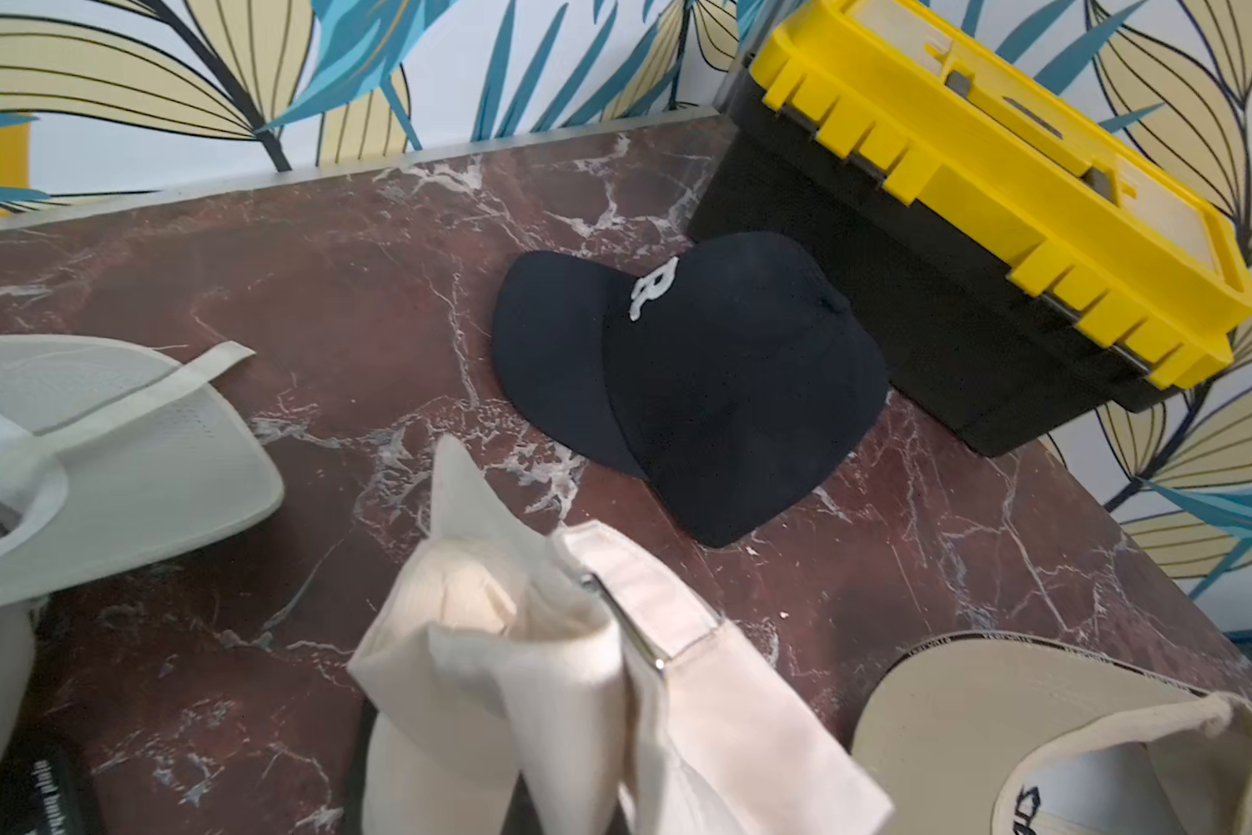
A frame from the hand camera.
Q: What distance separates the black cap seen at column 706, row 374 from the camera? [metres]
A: 0.312
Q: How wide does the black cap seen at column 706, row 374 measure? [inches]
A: 6.6
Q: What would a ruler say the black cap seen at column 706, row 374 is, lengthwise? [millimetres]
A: 237
